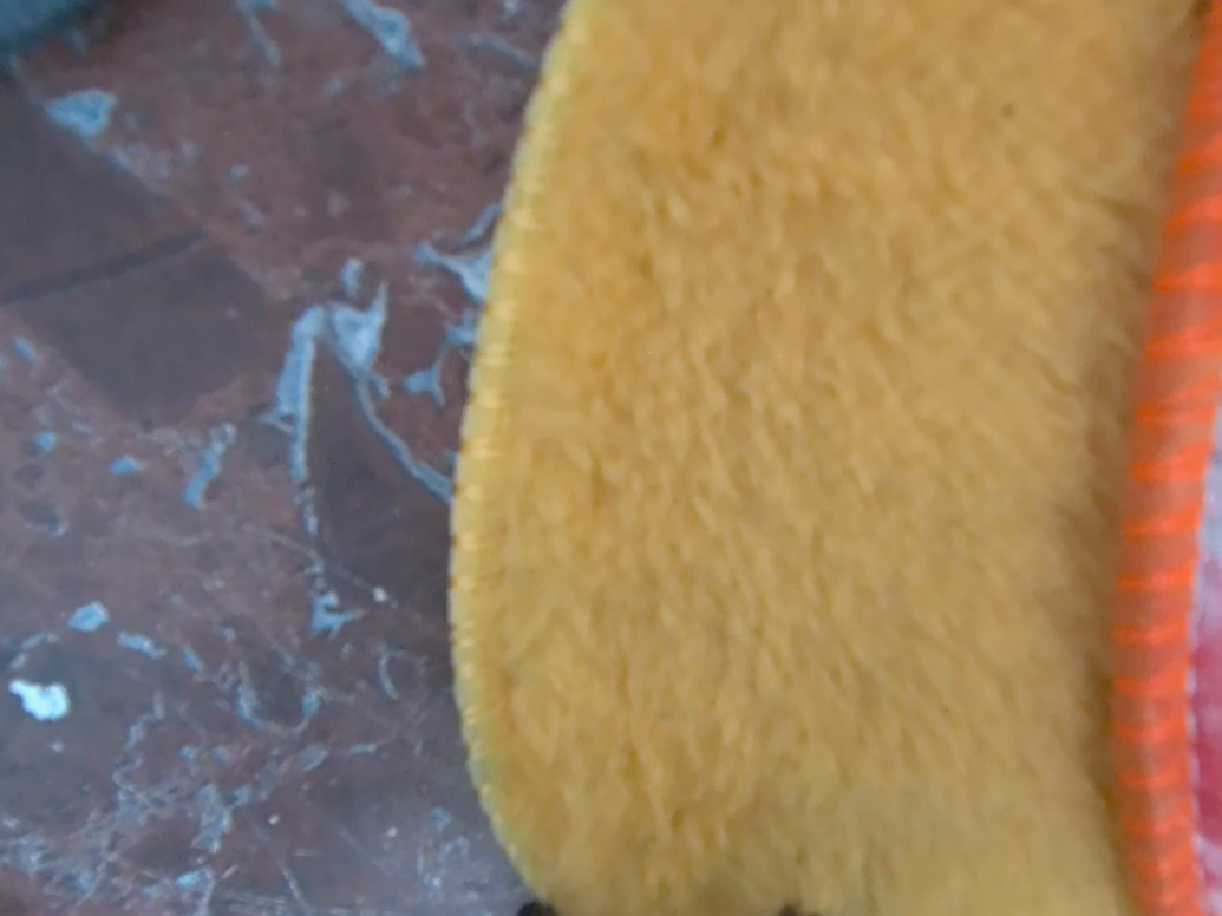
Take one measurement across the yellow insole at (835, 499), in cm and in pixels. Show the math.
Actual size: about 6.3 cm
Edge pixels: (458, 476), (1117, 517)
Apparent size = sqrt((1117 - 458)^2 + (517 - 476)^2) = 660 px
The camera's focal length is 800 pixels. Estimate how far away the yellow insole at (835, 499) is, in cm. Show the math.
Distance = focal length * actual size / apparent size = 800 * 6.3 / 660 = 7.6 cm
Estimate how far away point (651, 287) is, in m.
0.073
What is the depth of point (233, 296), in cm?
7.7
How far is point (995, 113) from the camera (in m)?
0.068
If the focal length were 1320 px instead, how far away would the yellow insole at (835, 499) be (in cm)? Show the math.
Distance = focal length * actual size / apparent size = 1320 * 6.3 / 660 = 12.6 cm
